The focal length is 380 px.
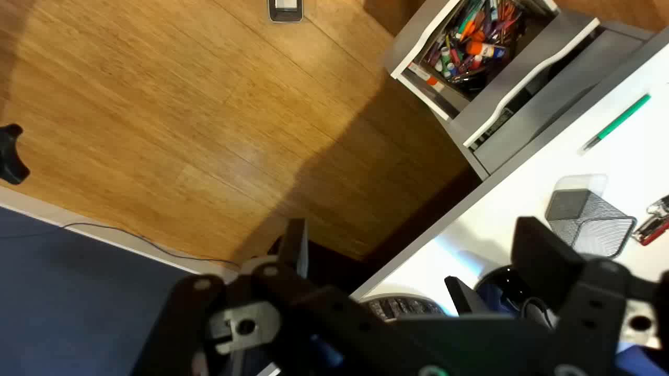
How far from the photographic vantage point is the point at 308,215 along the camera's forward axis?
1610 mm

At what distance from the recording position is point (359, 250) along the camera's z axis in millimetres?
1733

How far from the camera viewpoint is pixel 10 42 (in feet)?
3.900

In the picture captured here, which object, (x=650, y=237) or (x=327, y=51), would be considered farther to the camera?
(x=327, y=51)

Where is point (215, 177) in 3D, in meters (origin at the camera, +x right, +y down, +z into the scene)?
(-0.472, -0.049, 1.489)

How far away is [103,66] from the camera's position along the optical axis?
1245mm

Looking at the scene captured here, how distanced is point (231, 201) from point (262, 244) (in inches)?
10.04

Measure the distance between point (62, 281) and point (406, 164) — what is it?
4.153 feet

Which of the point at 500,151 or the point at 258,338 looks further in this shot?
the point at 500,151

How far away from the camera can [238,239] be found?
1658 mm

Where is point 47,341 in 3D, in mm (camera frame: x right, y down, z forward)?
(-831, 435, 1104)

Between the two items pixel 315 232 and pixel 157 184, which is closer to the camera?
pixel 157 184

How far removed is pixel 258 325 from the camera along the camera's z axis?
116 mm

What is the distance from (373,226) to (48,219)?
126.6cm

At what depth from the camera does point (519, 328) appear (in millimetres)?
93

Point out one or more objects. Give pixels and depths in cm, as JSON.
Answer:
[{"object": "desk", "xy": [642, 167], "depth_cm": 69.6}, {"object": "green pen", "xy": [624, 116], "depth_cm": 63.1}]

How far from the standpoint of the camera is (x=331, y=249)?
1721mm

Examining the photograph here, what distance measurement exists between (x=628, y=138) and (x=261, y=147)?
1101 mm
